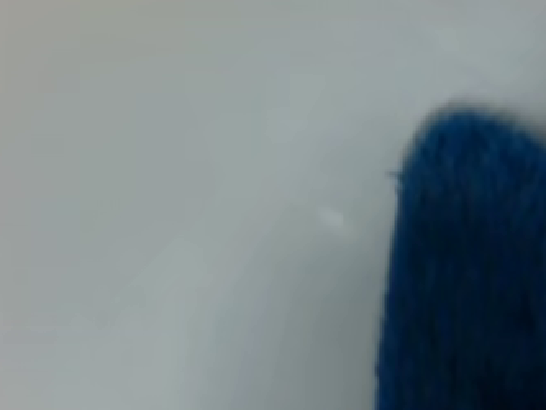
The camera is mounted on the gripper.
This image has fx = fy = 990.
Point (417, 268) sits 12.0 cm from the camera.
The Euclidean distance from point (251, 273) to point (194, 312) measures 1.0 cm.
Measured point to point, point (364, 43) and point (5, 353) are 6.7 cm apart.
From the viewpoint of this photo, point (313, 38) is 12.4 cm away.
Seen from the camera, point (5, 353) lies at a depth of 14.2 cm.
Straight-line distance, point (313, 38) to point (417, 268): 3.1 cm.
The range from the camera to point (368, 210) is 12.8 cm.
